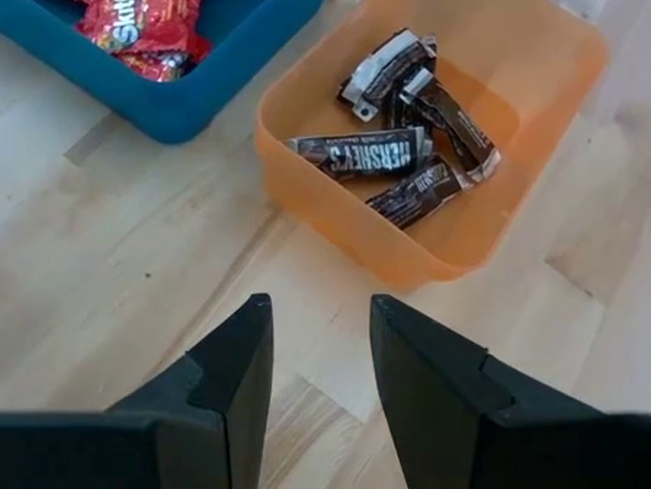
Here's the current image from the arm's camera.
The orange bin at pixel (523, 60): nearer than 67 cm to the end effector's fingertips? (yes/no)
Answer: Yes.
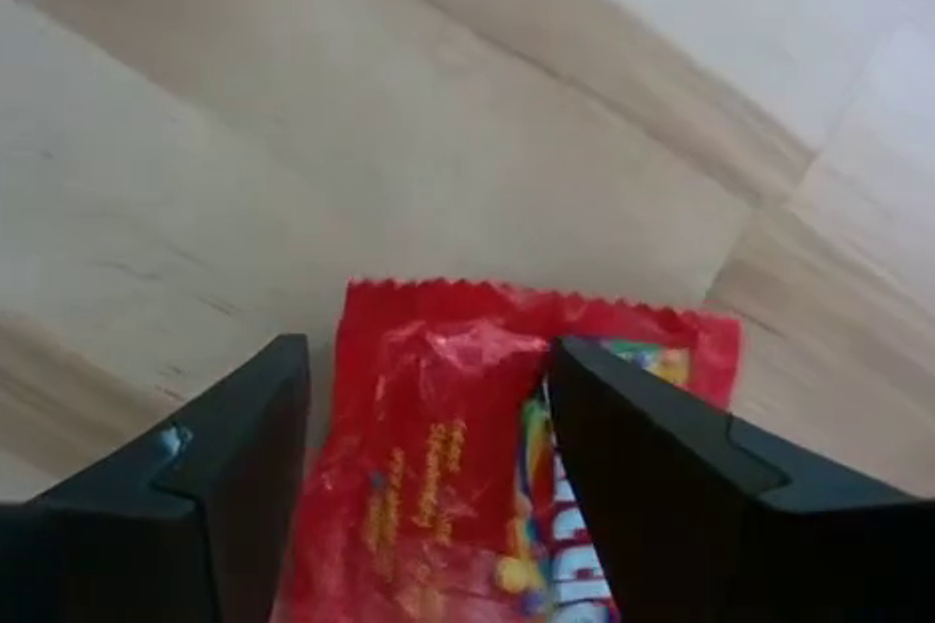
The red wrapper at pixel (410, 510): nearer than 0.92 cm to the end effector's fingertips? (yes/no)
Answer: No.
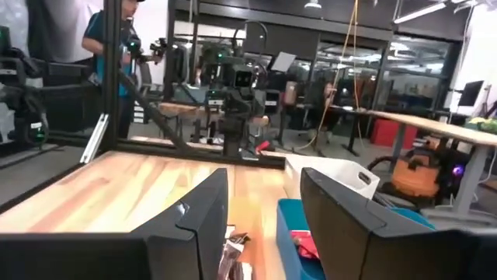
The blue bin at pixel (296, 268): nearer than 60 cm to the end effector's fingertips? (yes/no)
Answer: Yes.
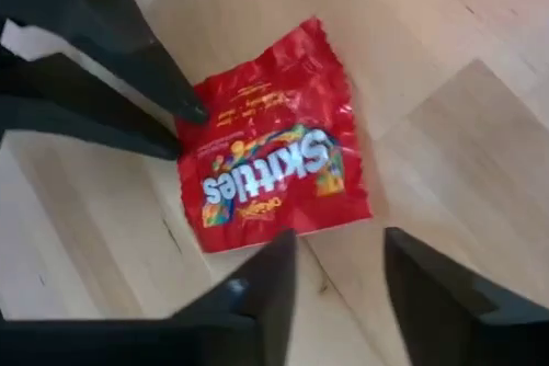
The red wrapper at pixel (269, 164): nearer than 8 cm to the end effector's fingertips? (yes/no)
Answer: Yes.
